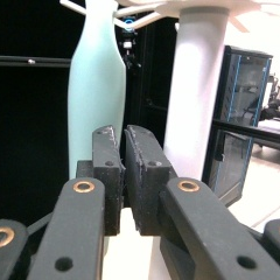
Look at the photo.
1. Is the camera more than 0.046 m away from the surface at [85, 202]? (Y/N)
Y
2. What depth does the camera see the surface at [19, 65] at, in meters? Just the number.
0.951
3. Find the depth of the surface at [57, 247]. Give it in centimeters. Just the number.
4.9
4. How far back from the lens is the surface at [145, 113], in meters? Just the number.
1.514
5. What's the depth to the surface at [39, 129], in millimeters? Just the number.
1156
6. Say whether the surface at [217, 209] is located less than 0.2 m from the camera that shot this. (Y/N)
Y
